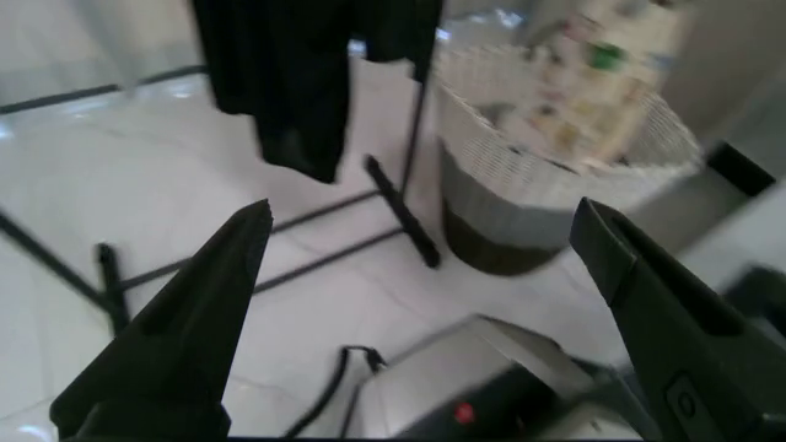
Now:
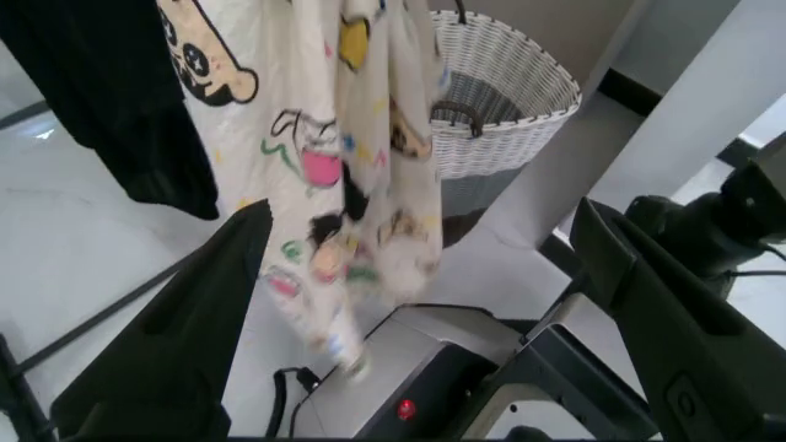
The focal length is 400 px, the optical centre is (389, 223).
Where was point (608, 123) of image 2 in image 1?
[708, 196]
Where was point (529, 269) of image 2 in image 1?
[598, 320]
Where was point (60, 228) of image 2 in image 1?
[179, 175]
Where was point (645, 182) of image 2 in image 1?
[757, 254]
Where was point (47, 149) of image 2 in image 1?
[182, 106]
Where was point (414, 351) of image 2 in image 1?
[481, 361]
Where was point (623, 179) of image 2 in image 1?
[731, 251]
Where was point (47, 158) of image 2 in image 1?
[181, 114]
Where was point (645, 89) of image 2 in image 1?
[758, 168]
